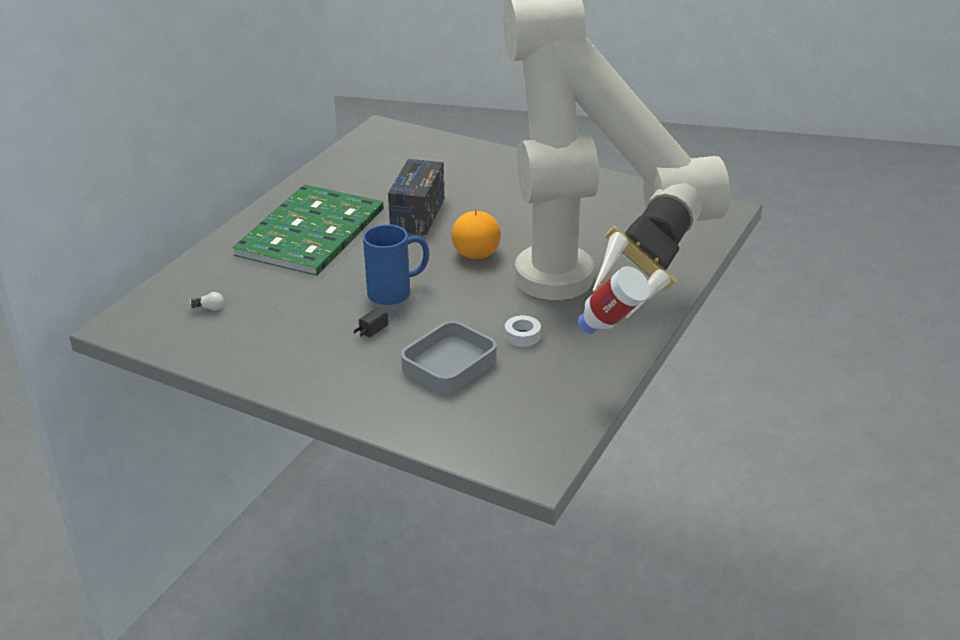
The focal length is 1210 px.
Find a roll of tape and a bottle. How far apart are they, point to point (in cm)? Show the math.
Roll of tape: at (522, 336), depth ≈ 176.2 cm
Bottle: at (614, 300), depth ≈ 156.2 cm
Gap in the image plane ≈ 12.2 cm
Depth gap = 176.2 − 156.2 = 20.0 cm
Distance = √(gap in the image plane² + depth gap²) = √(12.2² + 20.0²) = 23.4 cm
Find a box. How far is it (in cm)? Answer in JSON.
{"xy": [417, 195], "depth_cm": 199.5}
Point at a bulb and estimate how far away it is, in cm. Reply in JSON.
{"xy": [208, 301], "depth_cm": 183.9}
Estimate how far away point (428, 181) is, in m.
2.035
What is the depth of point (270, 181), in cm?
233.9
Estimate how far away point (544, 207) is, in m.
1.807
